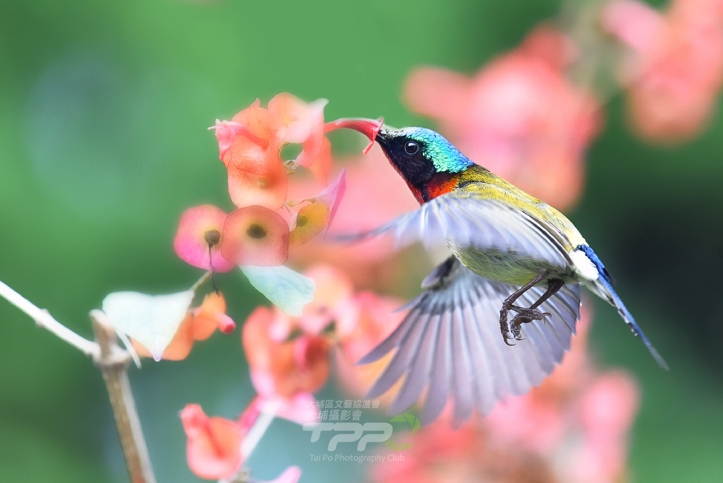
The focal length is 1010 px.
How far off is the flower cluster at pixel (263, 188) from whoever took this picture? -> 0.204 m
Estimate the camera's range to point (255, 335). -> 0.246 m
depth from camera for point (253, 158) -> 0.202 m
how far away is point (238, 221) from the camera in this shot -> 0.201 m
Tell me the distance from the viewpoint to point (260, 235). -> 0.203 m
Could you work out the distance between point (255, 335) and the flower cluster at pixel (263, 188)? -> 0.054 m
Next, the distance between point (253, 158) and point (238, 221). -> 0.013 m
